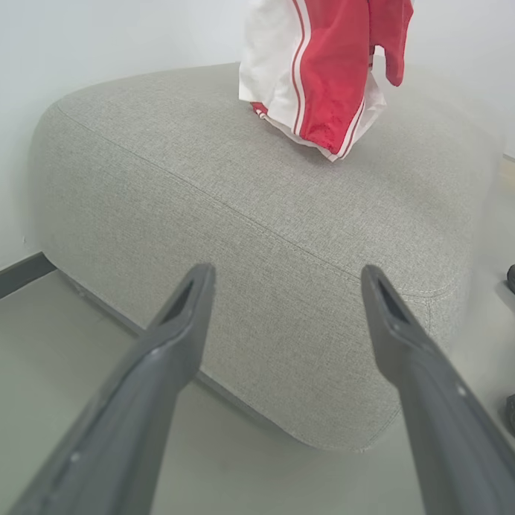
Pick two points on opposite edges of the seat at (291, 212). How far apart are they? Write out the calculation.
Real span ≈ 51.9 cm
Opposite edges: (82, 89), (464, 314)
Apparent span = sqrt((464 - 82)^2 + (314 - 89)^2) = 443 px
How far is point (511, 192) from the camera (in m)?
1.479
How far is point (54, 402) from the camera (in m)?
0.478
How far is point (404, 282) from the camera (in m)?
0.331
